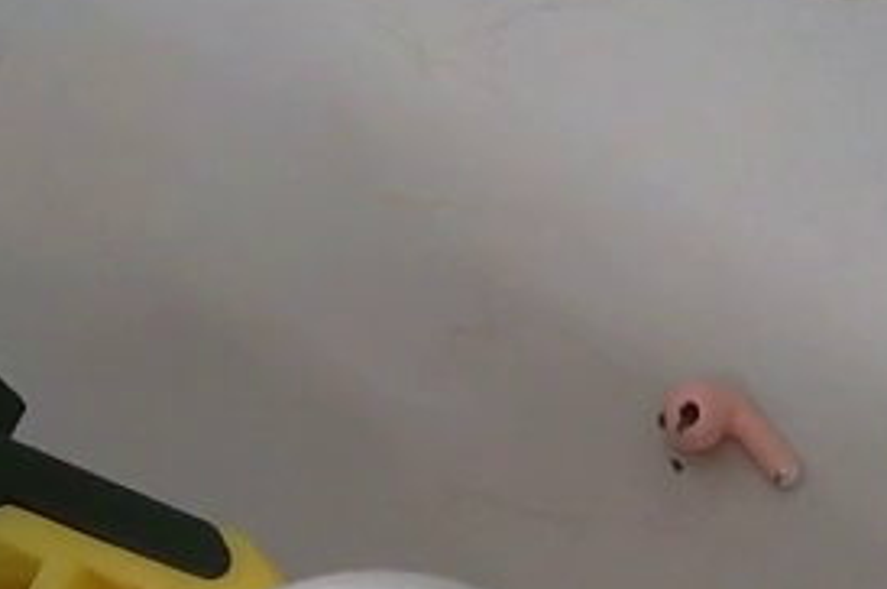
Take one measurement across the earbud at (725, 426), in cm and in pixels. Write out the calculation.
Real span ≈ 2.8 cm
Edge pixels: (665, 406), (791, 448)
Apparent span = √((791 − 665)² + (448 − 406)²) = 133 px
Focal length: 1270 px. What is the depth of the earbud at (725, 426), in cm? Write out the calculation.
Depth = focal length × real span / apparent span = 1270 × 2.8 / 133 = 26.7 cm
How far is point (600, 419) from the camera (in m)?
0.286
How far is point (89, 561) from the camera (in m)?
0.137
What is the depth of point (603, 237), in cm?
31.1
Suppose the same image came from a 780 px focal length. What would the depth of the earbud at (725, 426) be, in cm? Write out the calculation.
Depth = focal length × real span / apparent span = 780 × 2.8 / 133 = 16.4 cm
